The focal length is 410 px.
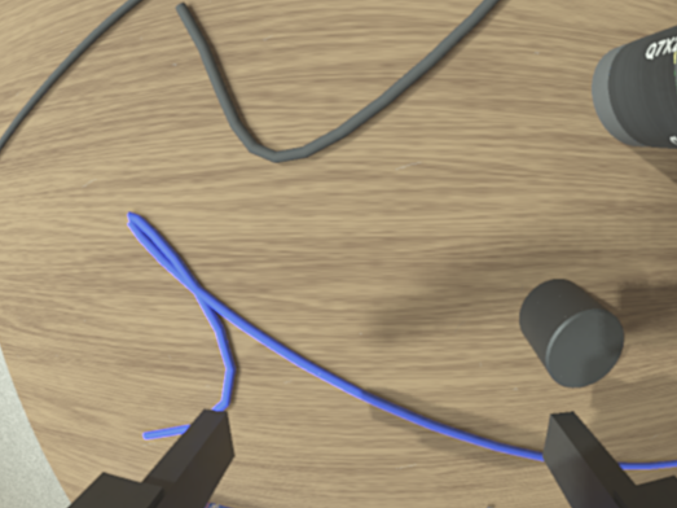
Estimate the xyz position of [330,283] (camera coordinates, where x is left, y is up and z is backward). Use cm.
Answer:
(0.3, -1.3, -17.8)

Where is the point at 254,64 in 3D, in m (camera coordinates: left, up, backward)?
(0.037, 0.078, -0.158)

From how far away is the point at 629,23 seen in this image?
0.428ft

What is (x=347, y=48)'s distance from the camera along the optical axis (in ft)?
0.500

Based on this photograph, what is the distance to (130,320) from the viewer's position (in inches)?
7.80

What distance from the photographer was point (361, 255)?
6.83 inches

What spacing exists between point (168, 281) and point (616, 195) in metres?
0.212

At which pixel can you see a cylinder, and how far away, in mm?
(571, 333), 131 mm

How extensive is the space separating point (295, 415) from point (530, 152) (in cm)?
16.7

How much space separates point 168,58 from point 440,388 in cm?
19.8

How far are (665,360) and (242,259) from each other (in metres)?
0.226

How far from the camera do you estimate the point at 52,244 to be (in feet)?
0.636

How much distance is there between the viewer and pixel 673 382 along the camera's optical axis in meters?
0.171

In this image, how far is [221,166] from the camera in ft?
0.562

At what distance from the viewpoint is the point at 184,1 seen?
0.506 feet
